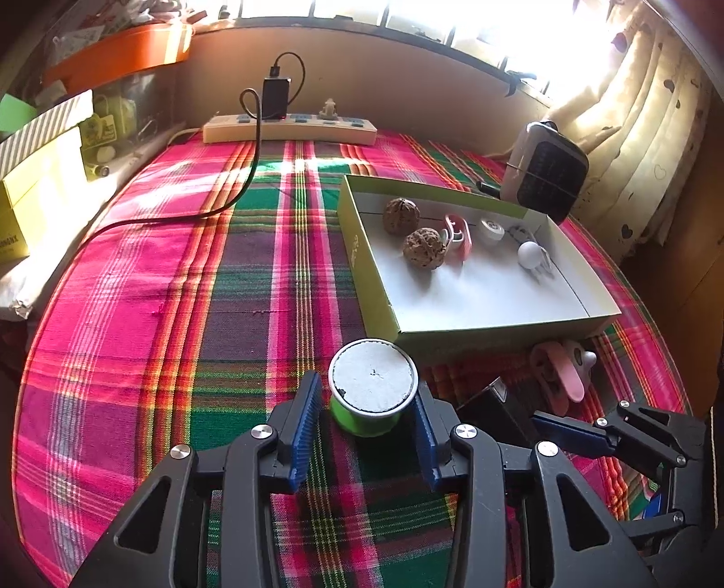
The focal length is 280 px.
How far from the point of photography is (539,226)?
0.271 meters

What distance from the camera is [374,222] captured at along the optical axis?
0.220 m

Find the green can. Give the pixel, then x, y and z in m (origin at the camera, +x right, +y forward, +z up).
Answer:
[372, 392], at (0.004, 0.098, -0.031)

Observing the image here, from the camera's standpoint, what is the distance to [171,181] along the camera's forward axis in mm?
219

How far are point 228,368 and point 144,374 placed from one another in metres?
0.049

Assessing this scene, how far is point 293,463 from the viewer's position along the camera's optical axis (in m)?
0.070

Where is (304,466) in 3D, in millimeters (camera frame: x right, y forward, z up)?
(-18, 76, -50)

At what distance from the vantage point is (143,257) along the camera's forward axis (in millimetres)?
153

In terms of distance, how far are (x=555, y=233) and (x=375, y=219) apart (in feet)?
0.681

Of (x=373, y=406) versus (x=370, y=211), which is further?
(x=370, y=211)

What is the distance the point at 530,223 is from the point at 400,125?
369mm

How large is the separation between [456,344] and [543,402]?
8.5 cm

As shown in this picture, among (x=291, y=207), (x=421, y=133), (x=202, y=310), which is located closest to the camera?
(x=202, y=310)

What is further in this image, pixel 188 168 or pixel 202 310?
pixel 188 168

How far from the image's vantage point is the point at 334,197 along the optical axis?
0.237 metres

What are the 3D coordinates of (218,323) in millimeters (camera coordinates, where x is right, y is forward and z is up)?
(-78, 137, -9)

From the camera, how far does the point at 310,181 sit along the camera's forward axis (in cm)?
25.2

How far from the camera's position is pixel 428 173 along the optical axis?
0.337 m
